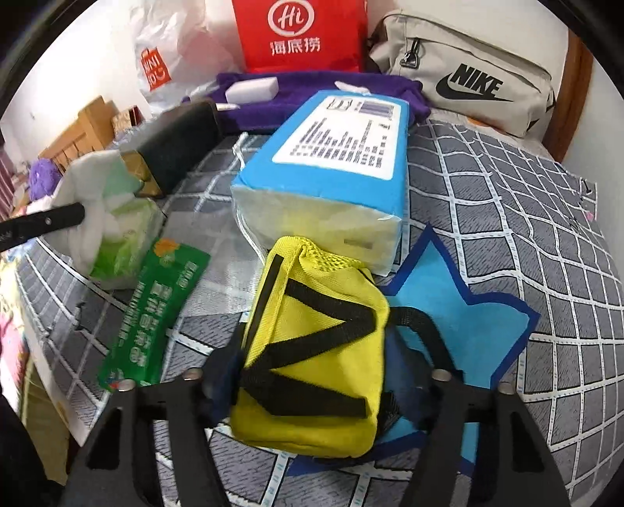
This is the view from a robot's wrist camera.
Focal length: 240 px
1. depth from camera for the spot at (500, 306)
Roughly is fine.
4 inches
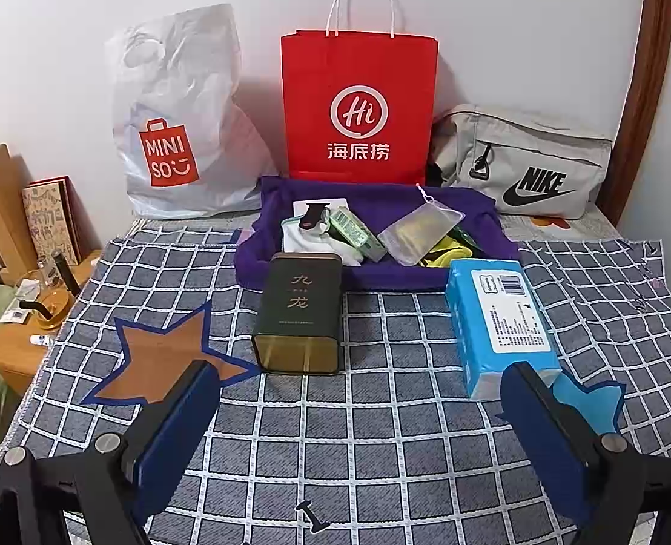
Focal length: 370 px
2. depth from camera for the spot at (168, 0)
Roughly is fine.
19 inches
